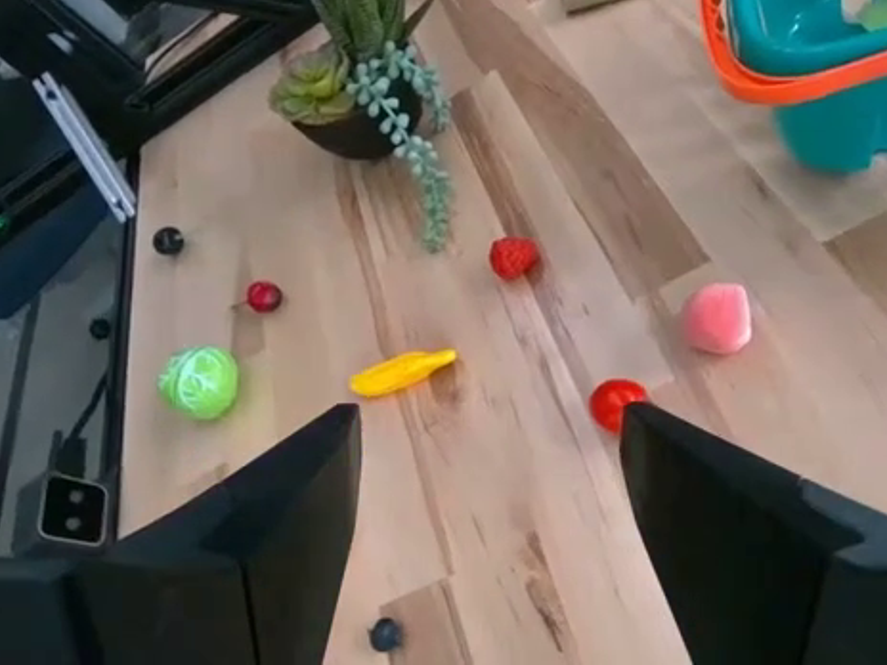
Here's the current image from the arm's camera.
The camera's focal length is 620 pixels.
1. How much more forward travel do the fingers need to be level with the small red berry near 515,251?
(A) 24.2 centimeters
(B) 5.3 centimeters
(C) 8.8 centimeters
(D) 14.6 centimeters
A
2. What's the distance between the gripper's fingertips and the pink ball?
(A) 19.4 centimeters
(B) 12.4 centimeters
A
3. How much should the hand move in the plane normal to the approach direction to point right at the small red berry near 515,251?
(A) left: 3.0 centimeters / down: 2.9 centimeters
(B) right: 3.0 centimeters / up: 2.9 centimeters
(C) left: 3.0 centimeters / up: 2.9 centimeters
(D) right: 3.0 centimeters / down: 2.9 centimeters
D
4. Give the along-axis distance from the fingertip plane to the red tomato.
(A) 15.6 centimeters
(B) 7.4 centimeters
A
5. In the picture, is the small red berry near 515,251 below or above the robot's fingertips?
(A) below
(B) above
B
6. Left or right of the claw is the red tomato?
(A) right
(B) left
A
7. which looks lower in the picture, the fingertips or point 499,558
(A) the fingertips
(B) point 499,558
B
